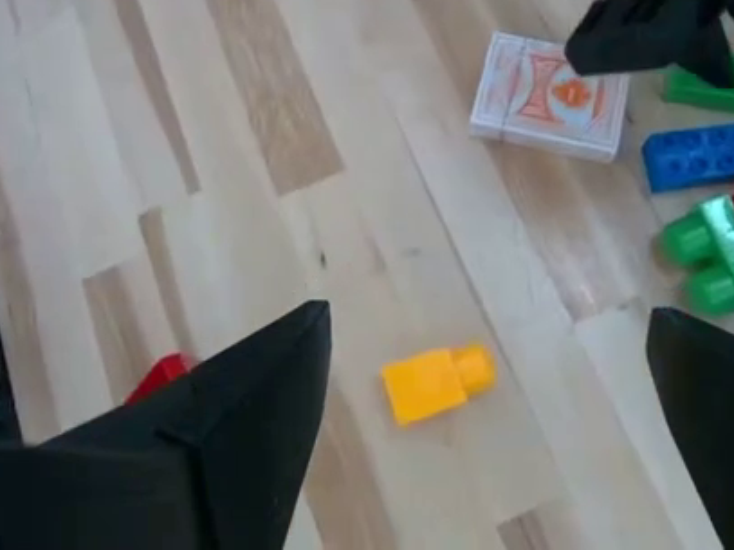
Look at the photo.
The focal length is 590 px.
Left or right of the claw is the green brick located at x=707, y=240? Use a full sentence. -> The side of the gripper that the green brick located at x=707, y=240 is on is the right.
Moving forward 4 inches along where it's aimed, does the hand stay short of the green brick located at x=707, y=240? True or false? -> True
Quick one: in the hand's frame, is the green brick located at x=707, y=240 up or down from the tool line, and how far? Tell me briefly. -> Go 2.6 inches down.
